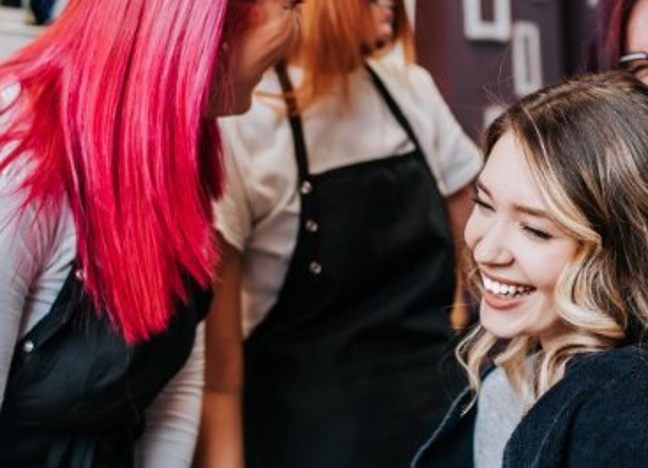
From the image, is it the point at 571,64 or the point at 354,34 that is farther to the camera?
the point at 571,64

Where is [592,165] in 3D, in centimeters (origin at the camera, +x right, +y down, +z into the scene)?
(28, -7, 128)

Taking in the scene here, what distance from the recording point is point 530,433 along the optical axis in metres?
1.22

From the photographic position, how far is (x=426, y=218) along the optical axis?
1852 millimetres

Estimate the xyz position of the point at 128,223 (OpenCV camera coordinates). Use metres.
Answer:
(-0.19, -0.01, 1.22)

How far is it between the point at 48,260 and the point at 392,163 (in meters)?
0.75

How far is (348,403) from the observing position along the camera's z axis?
1.75 m

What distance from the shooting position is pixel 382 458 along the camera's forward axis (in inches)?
69.8

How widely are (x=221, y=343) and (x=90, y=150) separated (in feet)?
1.67

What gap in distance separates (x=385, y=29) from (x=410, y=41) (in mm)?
131

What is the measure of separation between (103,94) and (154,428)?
47 centimetres

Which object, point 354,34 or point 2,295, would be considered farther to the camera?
point 354,34

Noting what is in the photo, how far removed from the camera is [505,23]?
11.2 feet

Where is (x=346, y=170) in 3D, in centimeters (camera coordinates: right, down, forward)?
(3, -9, 177)

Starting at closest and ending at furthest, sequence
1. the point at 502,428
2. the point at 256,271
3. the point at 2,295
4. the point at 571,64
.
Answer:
the point at 2,295 → the point at 502,428 → the point at 256,271 → the point at 571,64

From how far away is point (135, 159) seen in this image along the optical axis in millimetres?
1218

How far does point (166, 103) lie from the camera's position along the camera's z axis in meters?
1.23

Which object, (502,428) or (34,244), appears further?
(502,428)

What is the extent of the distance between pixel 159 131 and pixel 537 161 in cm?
40

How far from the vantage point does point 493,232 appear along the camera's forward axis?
4.37 ft

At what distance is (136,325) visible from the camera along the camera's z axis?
4.12 feet

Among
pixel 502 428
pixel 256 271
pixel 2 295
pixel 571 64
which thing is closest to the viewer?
pixel 2 295

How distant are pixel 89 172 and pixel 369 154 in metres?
0.69
